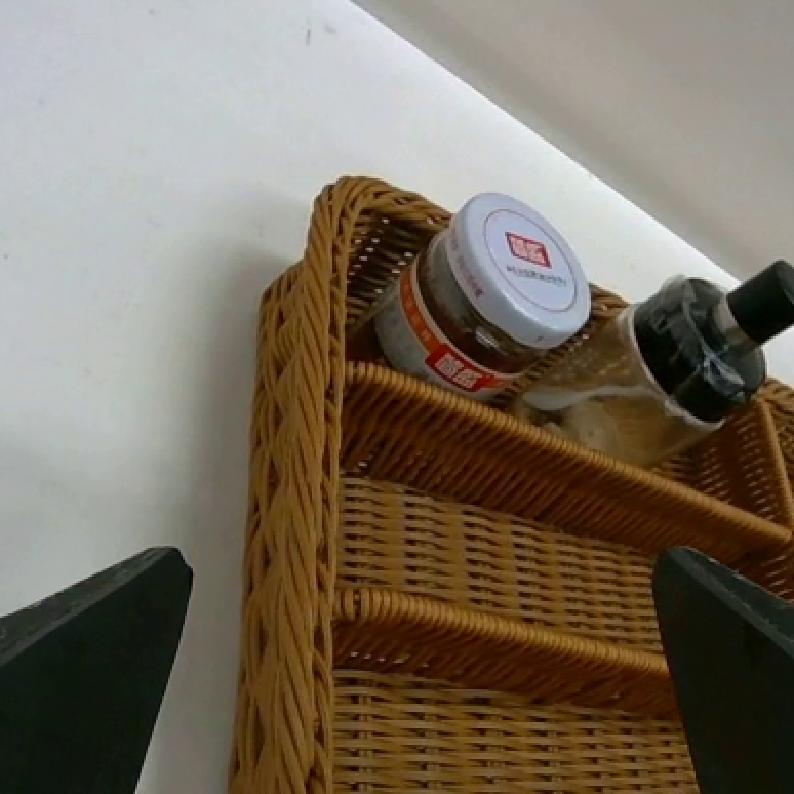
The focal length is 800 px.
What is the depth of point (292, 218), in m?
0.382
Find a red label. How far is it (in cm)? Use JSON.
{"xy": [524, 249], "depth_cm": 29.2}
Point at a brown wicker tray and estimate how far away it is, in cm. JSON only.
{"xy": [464, 782], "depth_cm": 28.9}
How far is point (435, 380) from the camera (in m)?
0.302
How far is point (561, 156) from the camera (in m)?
0.574
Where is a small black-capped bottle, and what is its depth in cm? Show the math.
Location: (659, 374)
Endpoints: (628, 308), (723, 421)
Size in pixels = √((723 - 628)² + (421 - 308)²) = 148 px
Physical size ≈ 6.1 cm
Distance from the camera = focal length · physical size / size in pixels = 800 · 6.1 / 148 = 33.0 cm
